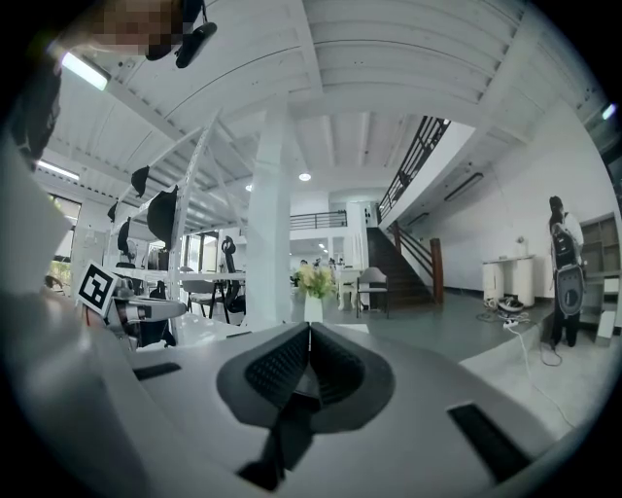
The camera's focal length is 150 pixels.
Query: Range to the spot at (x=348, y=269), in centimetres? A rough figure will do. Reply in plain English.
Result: The spot at (x=348, y=269) is at a depth of 264 centimetres.
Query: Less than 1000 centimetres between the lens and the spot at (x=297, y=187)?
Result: Yes
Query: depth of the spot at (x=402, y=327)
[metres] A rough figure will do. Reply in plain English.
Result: The z-distance from the camera to the spot at (x=402, y=327) is 1.64 metres.
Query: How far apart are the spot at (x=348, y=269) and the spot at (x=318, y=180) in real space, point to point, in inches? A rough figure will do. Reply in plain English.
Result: The straight-line distance between the spot at (x=348, y=269) and the spot at (x=318, y=180) is 183 inches.
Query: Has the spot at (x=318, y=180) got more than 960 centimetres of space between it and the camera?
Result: No
